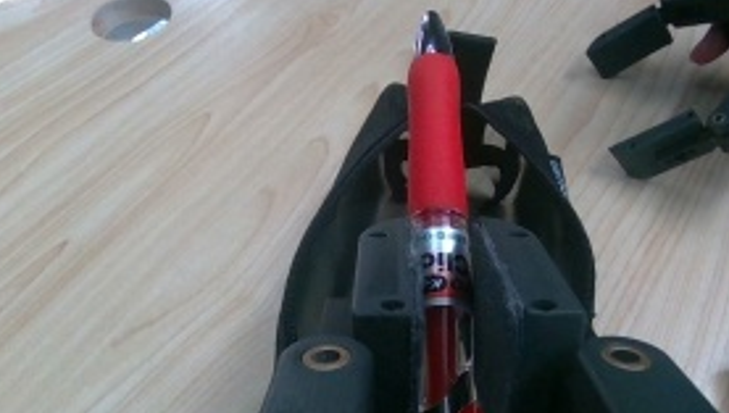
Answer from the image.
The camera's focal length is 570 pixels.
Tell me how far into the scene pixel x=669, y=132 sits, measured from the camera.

It's roughly 247 millimeters from the lens.

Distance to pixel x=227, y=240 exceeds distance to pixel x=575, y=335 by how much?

186 millimeters.

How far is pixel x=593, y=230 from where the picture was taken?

Estimated at 257 millimeters.

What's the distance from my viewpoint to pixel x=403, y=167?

About 254 millimeters.

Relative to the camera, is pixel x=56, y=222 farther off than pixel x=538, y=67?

No

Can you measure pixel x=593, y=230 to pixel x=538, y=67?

I get 117 millimeters.

